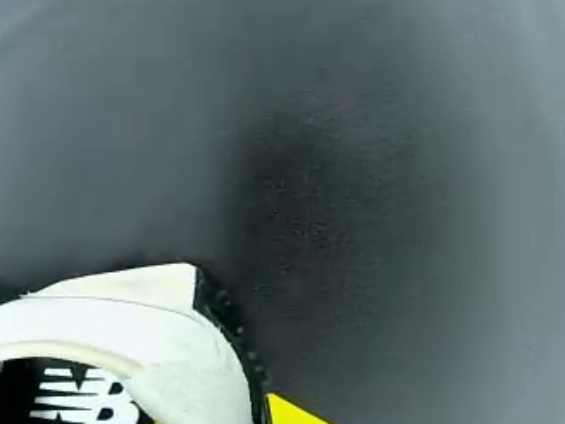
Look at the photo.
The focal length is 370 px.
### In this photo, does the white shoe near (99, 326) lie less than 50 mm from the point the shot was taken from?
no

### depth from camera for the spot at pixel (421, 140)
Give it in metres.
It's roughly 0.182 m from the lens.

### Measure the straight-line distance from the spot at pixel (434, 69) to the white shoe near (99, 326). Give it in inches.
8.1 in or so.

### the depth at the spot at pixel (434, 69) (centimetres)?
Maybe 18.7 cm.

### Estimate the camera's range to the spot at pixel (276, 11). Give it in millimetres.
I'd say 183 mm.

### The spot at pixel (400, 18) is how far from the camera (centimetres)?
About 18.9 cm.

